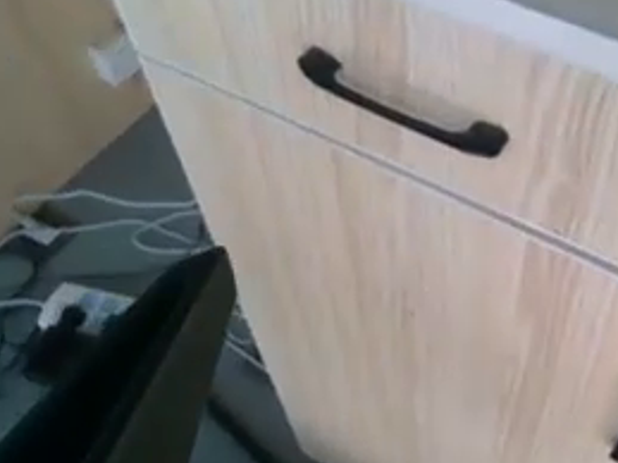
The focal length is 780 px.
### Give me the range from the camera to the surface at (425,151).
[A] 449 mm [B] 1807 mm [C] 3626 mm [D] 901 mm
[A]

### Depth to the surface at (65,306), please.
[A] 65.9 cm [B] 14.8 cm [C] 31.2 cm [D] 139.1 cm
[D]

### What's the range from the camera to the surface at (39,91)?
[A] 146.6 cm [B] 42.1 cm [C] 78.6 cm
[A]

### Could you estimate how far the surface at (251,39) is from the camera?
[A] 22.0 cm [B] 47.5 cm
[B]

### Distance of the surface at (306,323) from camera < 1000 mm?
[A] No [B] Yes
[B]

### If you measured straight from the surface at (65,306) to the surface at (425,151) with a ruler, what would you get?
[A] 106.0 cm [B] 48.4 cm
[A]

